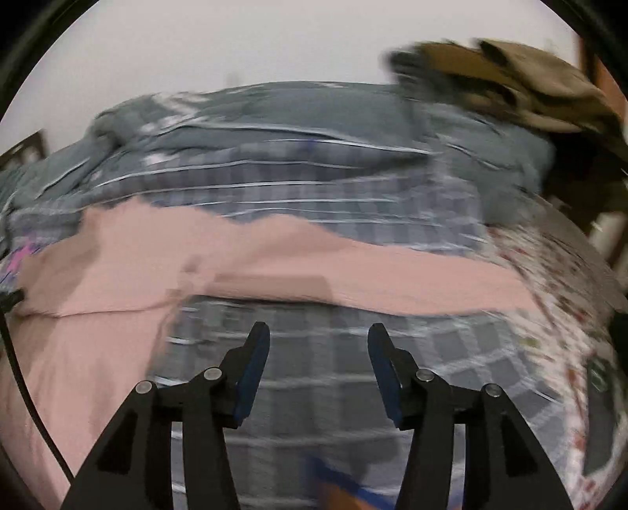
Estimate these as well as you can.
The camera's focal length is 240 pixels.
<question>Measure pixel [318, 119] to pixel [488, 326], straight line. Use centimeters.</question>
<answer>35.2 cm</answer>
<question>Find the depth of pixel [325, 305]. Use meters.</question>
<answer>0.199 m</answer>
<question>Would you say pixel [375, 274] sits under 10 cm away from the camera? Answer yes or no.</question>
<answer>no</answer>
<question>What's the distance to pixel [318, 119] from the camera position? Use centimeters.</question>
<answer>32.0 cm</answer>
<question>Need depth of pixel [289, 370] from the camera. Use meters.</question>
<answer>0.149 m</answer>
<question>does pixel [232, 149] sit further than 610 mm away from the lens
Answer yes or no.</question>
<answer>no</answer>
